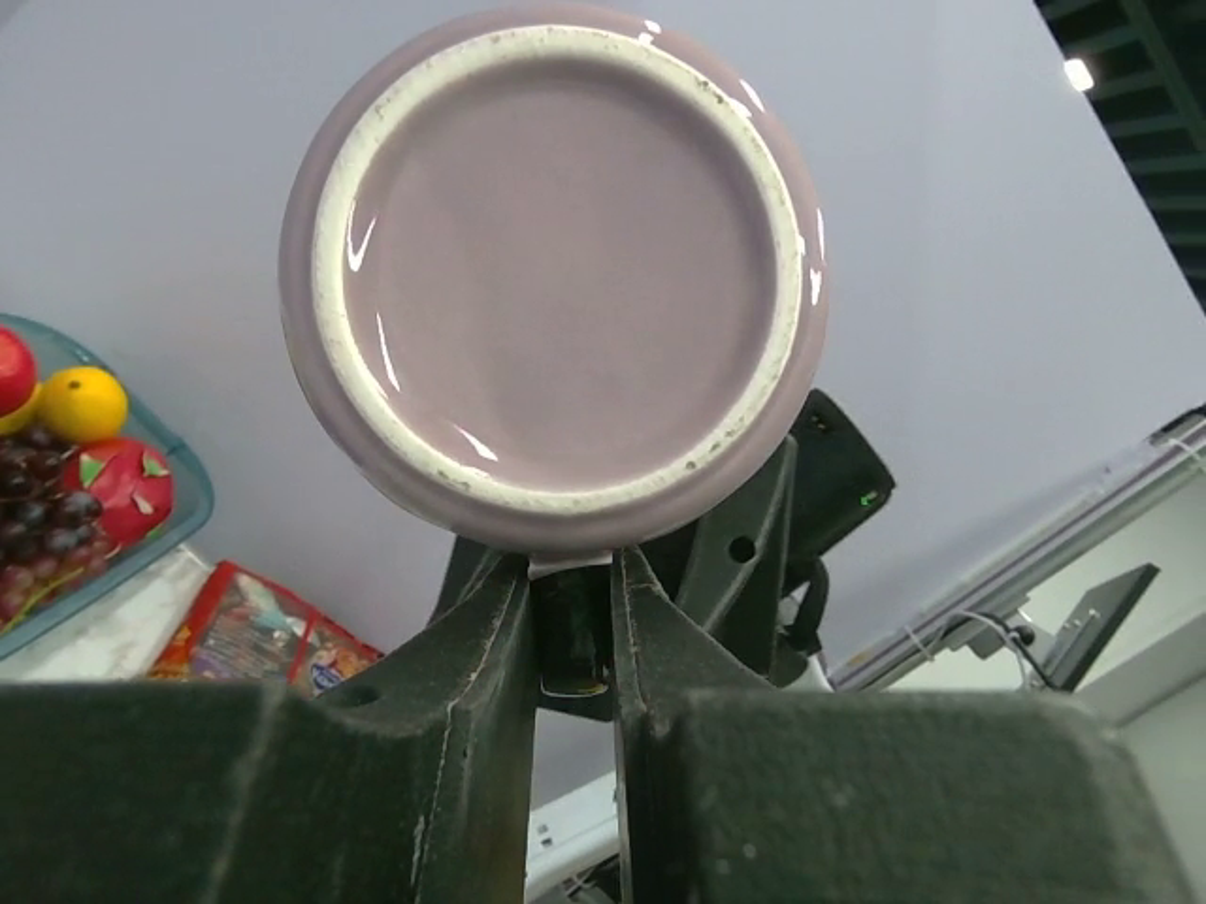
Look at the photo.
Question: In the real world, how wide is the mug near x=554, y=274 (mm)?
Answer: 79

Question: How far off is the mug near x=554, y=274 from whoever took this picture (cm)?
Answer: 10.8

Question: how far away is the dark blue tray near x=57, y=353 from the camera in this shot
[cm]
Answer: 67.9

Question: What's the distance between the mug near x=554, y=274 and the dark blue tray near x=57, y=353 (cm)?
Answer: 76.5

